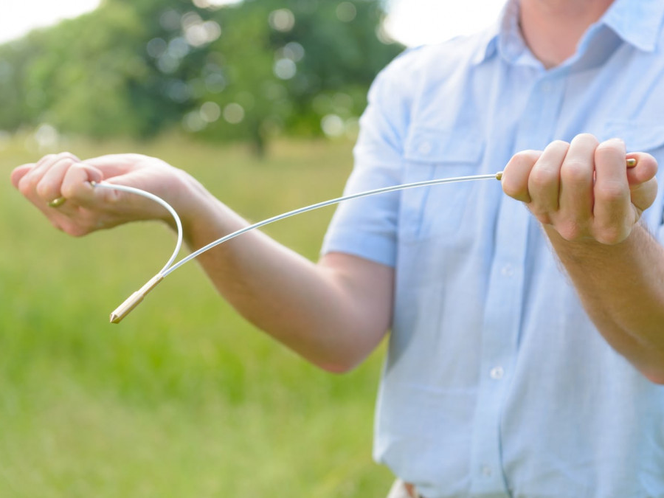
point 286,327 vs point 561,168 farther: point 286,327
the metal dowsing rod depth (metres): 0.955
depth reading for point 619,81 (metres): 1.104
camera depth of point 638,249 (metres): 0.907
